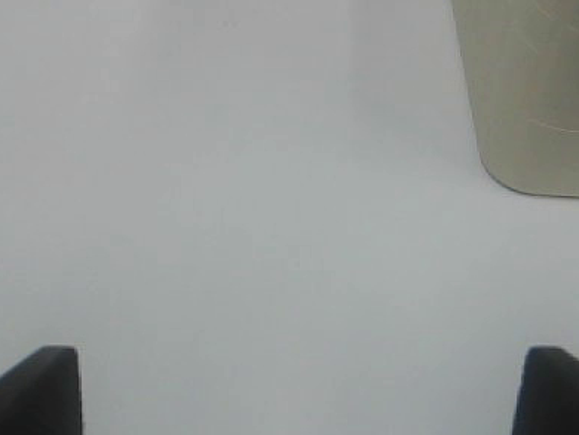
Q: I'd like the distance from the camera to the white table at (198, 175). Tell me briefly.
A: 439 millimetres from the camera.
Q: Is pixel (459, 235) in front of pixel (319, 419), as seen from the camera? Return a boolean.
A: False
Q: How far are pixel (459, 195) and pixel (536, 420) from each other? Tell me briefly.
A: They're about 345 millimetres apart.
